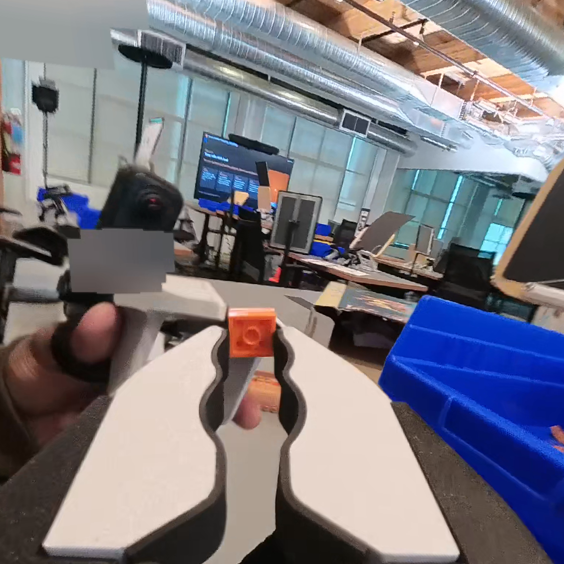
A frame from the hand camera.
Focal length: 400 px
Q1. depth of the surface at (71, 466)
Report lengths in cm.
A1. That's 6.8 centimeters.

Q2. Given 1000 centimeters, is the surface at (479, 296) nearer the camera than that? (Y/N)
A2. Y

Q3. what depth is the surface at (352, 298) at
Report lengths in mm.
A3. Roughly 694 millimeters.

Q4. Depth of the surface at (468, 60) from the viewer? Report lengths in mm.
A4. It's 5679 millimeters away.

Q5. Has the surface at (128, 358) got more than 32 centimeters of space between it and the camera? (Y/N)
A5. N

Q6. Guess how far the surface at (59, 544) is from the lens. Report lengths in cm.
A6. Estimated at 5.4 centimeters.

